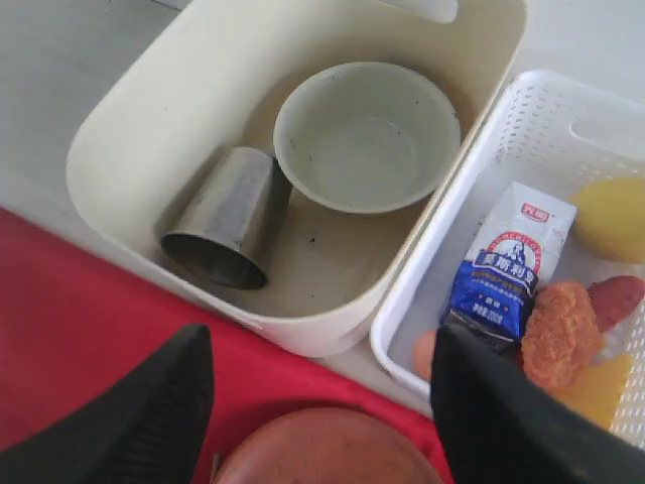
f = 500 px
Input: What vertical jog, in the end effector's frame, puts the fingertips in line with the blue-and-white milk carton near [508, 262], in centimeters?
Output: You'd move 5.5 centimeters down.
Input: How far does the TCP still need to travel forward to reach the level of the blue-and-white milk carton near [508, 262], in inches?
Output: Close to 6.8 inches.
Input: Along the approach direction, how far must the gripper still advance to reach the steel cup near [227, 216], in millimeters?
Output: The steel cup near [227, 216] is 200 millimeters ahead.
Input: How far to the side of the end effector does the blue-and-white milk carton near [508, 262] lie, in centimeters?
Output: About 11.5 centimeters to the right, I think.
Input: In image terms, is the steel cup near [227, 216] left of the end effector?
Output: Yes.
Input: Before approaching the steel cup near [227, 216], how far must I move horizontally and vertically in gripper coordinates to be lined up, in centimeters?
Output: The gripper should go 5.9 centimeters to the left and 3.4 centimeters down.
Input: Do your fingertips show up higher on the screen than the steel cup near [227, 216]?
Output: No.
